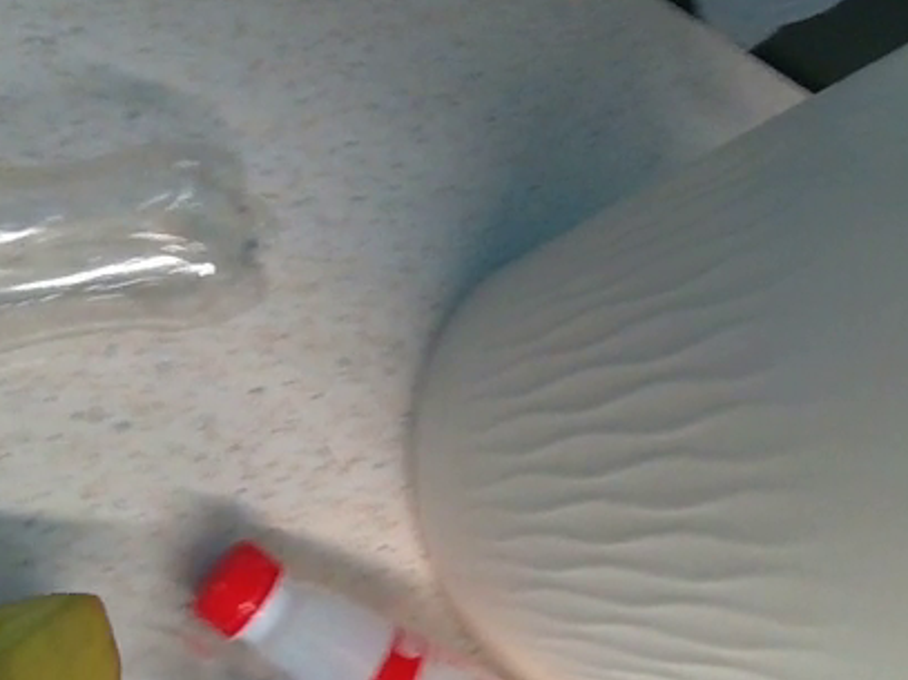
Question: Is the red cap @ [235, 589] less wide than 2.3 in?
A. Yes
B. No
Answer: A.

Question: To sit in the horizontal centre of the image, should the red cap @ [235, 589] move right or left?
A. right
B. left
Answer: A.

